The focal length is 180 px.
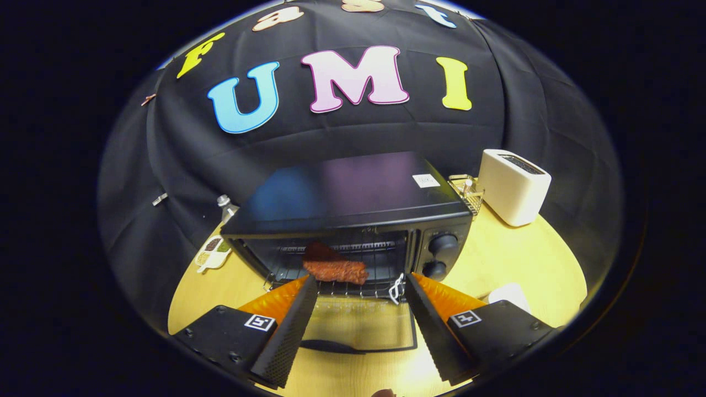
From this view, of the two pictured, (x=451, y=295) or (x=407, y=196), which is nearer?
(x=451, y=295)

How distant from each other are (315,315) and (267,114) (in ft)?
2.37

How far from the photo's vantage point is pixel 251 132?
1.832 ft

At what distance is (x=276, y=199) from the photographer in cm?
25.0

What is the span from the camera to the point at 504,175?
335mm

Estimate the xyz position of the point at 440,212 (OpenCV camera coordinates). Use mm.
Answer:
(87, 7, 179)

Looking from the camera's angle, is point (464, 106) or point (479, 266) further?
point (464, 106)

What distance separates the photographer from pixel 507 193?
334mm

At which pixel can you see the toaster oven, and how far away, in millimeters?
[353, 220], 185 millimeters

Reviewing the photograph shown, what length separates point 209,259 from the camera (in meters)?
0.39

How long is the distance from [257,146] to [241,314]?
71.4 centimetres

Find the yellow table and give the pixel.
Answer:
(524, 258)

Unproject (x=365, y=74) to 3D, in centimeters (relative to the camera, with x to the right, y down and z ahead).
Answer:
(2.4, -53.4, 47.1)

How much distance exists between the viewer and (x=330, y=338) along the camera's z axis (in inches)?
8.34

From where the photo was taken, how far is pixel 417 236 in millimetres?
192

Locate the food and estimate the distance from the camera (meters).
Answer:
(335, 270), 0.252 meters

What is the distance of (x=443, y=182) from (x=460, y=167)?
0.61 meters

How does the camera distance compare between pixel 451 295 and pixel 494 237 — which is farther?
pixel 494 237

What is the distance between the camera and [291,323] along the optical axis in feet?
0.24

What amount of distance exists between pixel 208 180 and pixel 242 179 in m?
0.19
